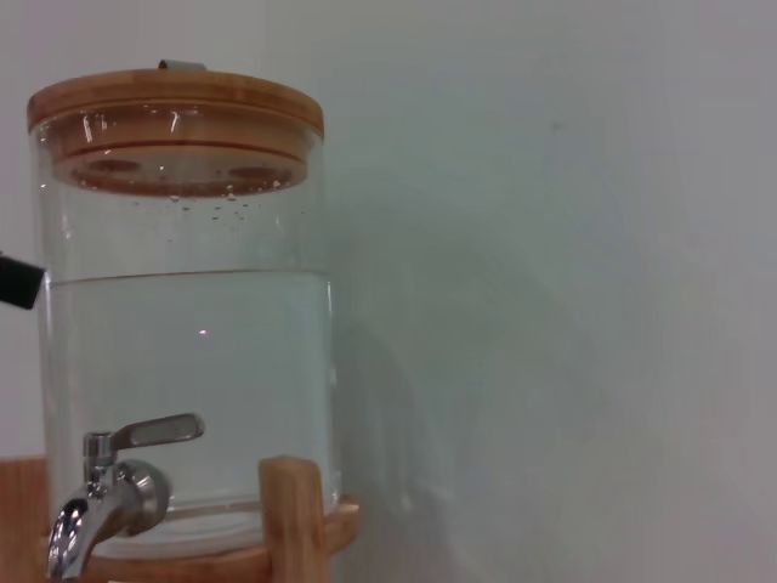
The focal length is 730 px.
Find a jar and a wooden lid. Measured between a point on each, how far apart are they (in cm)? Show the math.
Jar: pixel (179, 213), depth ≈ 34.9 cm
Wooden lid: pixel (141, 85), depth ≈ 33.4 cm
Offset in the image plane ≈ 5.7 cm
Depth offset = 34.9 − 33.4 = 1.5 cm
Straight-line distance = √(offset in the image plane² + depth offset²) = √(5.7² + 1.5²) = 5.9 cm
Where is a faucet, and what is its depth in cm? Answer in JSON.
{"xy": [123, 498], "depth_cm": 31.7}
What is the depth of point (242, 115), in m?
0.351
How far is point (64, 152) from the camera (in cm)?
35.4
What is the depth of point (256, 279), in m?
0.359
